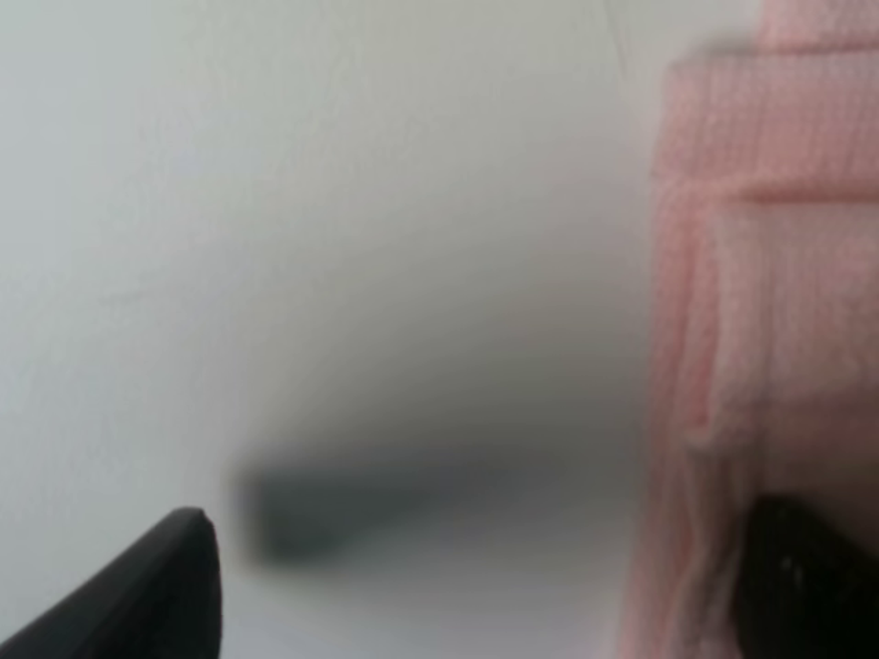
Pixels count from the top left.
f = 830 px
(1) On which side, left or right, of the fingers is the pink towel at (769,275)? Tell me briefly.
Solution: Easy: right.
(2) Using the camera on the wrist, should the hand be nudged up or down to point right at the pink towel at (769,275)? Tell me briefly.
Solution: Up, in the camera frame.
